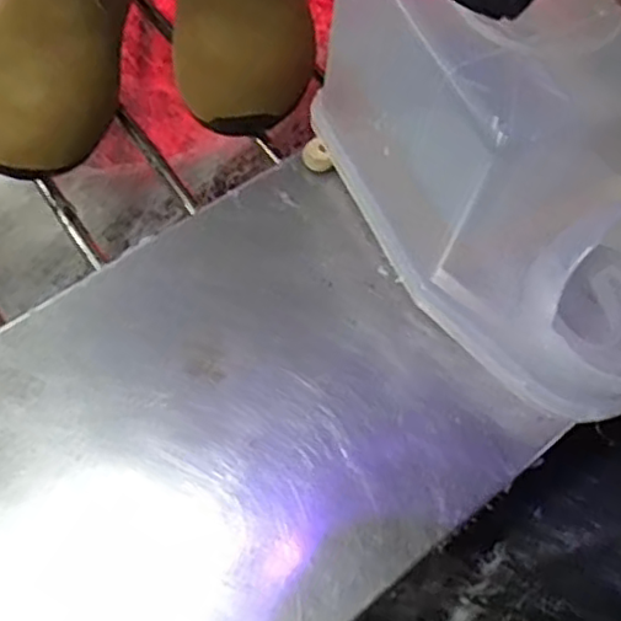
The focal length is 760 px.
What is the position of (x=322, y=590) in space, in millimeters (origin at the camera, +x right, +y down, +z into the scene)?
(7, 139, 394)

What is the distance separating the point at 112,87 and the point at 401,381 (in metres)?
0.275

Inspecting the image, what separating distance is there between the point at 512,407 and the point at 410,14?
22.3 centimetres

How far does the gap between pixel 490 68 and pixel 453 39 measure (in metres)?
0.022

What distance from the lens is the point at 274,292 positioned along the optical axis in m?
0.455

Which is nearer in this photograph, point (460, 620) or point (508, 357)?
point (508, 357)

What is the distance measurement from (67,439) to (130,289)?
0.296 feet

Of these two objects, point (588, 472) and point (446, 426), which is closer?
point (446, 426)

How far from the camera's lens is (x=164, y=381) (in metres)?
0.432

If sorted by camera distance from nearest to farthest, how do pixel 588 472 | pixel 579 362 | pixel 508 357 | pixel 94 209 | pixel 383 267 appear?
pixel 579 362
pixel 508 357
pixel 383 267
pixel 588 472
pixel 94 209

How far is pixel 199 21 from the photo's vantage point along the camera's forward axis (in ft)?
1.618

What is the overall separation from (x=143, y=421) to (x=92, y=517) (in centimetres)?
5.3

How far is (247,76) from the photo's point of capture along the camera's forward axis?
0.494m

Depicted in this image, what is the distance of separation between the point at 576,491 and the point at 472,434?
117 mm

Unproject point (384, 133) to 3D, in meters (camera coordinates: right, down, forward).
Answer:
(0.040, -0.097, 0.406)

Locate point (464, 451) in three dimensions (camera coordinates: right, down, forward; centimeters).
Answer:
(8.5, 7.7, 42.1)

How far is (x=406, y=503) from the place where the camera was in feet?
1.345

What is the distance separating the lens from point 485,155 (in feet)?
1.037

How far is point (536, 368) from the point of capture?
1.329ft

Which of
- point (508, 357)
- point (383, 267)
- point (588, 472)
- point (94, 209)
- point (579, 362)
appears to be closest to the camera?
point (579, 362)

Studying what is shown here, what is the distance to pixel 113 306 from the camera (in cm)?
44.6

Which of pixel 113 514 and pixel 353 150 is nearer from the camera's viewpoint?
pixel 113 514

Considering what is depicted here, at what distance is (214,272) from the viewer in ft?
1.512
